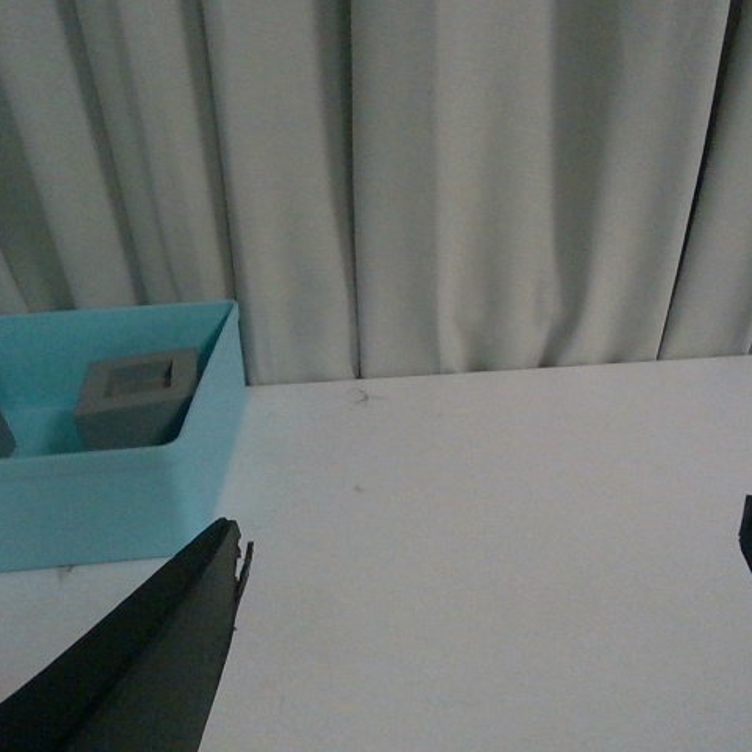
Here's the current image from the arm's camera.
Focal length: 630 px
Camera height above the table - 34.0cm
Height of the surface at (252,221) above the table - 18.0cm
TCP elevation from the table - 26.9cm
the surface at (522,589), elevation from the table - 0.0cm
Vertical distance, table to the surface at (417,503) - 0.0cm
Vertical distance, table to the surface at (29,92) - 29.1cm
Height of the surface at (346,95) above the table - 27.5cm
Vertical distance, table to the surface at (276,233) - 16.6cm
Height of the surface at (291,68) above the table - 29.9cm
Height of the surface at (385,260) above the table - 13.4cm
